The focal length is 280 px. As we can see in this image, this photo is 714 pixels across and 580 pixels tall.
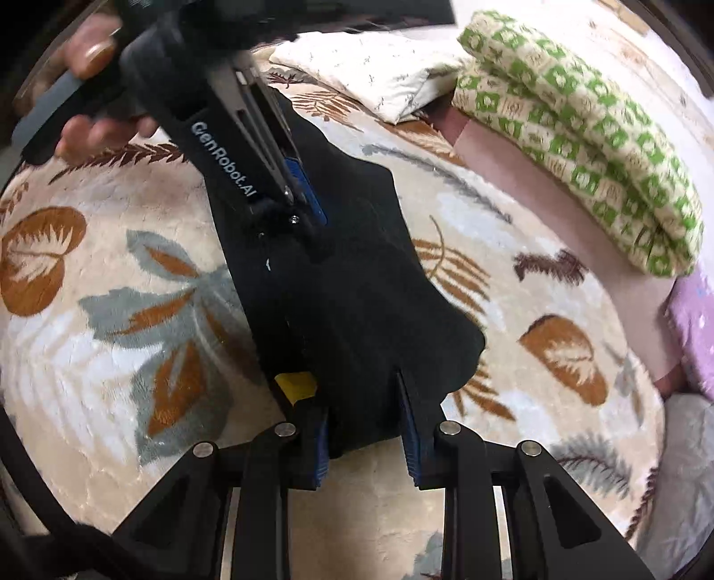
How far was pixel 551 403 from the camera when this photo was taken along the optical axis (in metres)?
0.186

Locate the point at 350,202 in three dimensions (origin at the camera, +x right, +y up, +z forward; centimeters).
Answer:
(-1.1, 8.1, 20.3)

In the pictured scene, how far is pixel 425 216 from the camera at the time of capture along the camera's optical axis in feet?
0.860

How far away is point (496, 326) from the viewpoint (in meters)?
0.210

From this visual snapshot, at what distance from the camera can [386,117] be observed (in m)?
0.375

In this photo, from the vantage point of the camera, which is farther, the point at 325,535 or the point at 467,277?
the point at 467,277

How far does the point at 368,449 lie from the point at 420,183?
289mm

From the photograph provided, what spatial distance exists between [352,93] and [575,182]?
386 millimetres

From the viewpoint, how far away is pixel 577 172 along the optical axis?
0.266 meters

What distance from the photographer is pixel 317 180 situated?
21.0 centimetres

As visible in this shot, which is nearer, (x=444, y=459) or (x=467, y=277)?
(x=444, y=459)

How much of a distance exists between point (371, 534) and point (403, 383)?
3.33 inches

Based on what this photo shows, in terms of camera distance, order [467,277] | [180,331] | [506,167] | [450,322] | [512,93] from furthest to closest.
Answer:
[506,167], [512,93], [467,277], [450,322], [180,331]

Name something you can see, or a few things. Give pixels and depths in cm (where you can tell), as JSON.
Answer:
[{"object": "purple cushion", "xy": [696, 330]}, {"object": "blanket", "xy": [111, 290]}, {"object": "pillow", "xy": [379, 75], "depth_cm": 34.5}, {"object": "pants", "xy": [357, 304], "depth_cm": 14.7}, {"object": "yellow tag", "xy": [296, 386], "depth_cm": 13.3}, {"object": "green quilt", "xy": [580, 133]}]

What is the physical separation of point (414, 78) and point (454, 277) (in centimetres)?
37.9

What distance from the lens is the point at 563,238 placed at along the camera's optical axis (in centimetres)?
36.1

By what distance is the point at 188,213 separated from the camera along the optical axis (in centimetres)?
16.8

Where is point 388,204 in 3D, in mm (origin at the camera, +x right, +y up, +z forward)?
(21, 88, 225)
